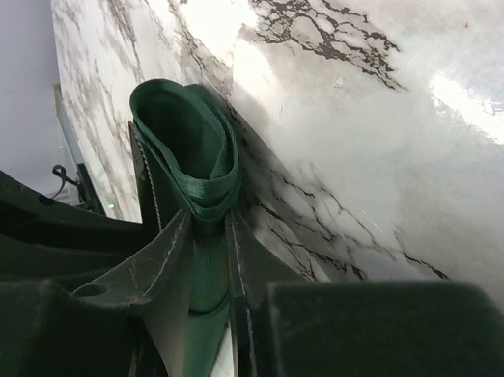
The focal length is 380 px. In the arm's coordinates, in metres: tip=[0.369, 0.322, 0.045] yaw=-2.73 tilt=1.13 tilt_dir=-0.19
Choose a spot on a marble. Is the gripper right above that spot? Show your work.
Marble: pixel (364, 59)
Spot straight below the gripper: (219, 215)
Gap right in the image ≈ 0.047 m
Gap up in the image ≈ 0.060 m
Image right, in the arm's axes = (cos(yaw), sin(yaw)) = (cos(-2.73), sin(-2.73)) = (-0.916, -0.400)
Image up, in the arm's axes = (-sin(yaw), cos(yaw)) = (0.400, -0.916)
Move = gap right × image right + gap up × image up = 0.047 × (-0.916, -0.400) + 0.060 × (0.400, -0.916) = (-0.019, -0.074) m
Target = tip + move = (0.369, 0.322) + (-0.019, -0.074) = (0.350, 0.248) m
Distance to move = √((-0.019)² + (-0.074)²) = 0.076 m
Lined up (within 0.02 m)? 0.076 ≥ 0.02, so no
